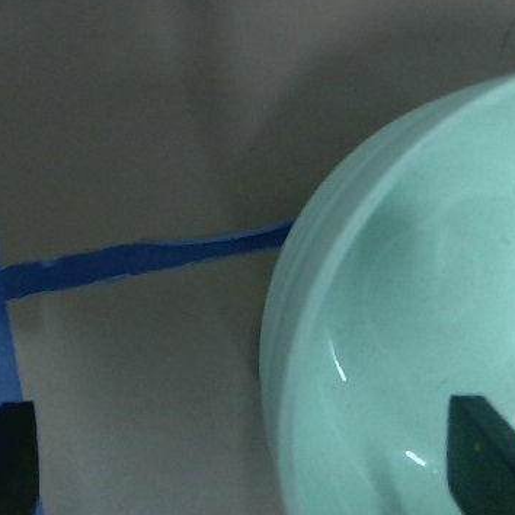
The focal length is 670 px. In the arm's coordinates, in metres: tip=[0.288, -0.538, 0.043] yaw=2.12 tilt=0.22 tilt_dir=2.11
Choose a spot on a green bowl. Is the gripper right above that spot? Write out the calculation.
Green bowl: pixel (467, 259)
Going straight down, the gripper lands at: (197, 349)
Gap right in the image ≈ 0.086 m
Gap up in the image ≈ 0.022 m
Image right, in the arm's axes = (cos(yaw), sin(yaw)) = (cos(2.12), sin(2.12)) = (-0.522, 0.853)
Image up, in the arm's axes = (-sin(yaw), cos(yaw)) = (-0.853, -0.522)
Move = gap right * image right + gap up * image up = 0.086 * (-0.522, 0.853) + 0.022 * (-0.853, -0.522) = (-0.064, 0.062) m
Target = tip + move = (0.288, -0.538) + (-0.064, 0.062) = (0.224, -0.476) m
Length of the move = sqrt((-0.064)^2 + 0.062^2) = 0.089 m
Lined up (within 0.02 m)? 0.089 >= 0.02, so no
